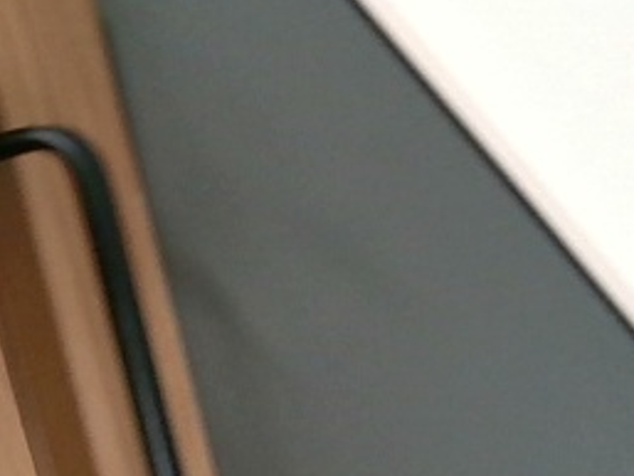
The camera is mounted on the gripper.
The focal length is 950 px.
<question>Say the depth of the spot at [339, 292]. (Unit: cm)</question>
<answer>38.9</answer>
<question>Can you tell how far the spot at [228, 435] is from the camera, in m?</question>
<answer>0.406</answer>
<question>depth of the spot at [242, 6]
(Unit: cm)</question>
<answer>37.9</answer>
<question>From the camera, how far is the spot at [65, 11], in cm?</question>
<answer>35.1</answer>
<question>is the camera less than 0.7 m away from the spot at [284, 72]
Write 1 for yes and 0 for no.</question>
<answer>1</answer>
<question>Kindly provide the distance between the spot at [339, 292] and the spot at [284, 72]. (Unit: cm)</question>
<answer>9.1</answer>
